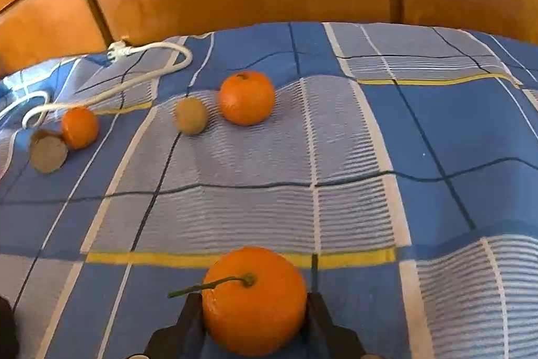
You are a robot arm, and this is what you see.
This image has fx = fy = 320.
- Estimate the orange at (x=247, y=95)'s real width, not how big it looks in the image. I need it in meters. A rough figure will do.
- 0.04 m
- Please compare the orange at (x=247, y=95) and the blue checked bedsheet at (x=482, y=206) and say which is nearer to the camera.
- the blue checked bedsheet
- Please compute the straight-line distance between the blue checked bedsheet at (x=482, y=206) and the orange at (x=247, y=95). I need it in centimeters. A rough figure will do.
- 15 cm
